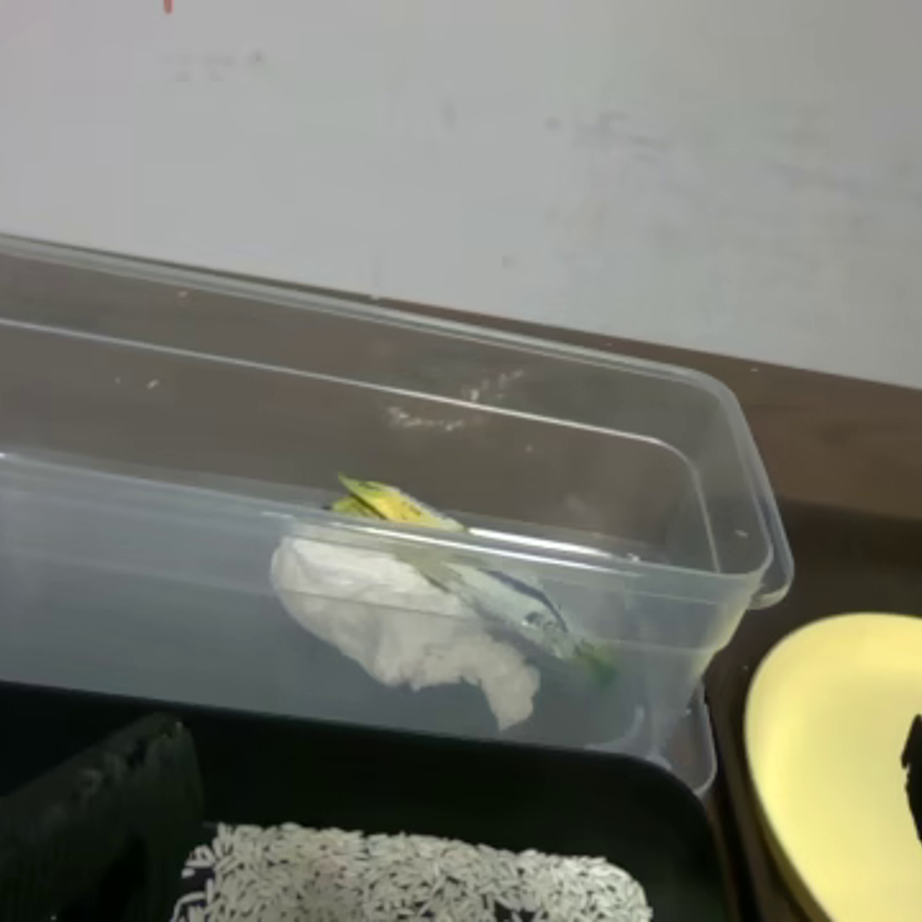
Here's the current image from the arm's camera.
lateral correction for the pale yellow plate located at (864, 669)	Right
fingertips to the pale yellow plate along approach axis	21.1 centimeters
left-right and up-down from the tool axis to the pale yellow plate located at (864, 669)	13.6 centimeters right and 16.5 centimeters down
